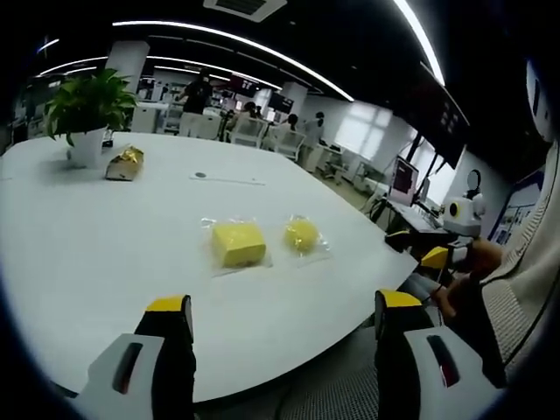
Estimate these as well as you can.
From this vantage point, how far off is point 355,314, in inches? Point 355,314 sits about 12.1 inches away.
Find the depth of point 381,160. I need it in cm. That's 445.1 centimeters.
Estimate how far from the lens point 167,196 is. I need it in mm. 420 millimeters.
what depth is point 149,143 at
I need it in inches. Around 27.2 inches.
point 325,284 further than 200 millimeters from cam Yes
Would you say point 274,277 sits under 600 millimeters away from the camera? Yes
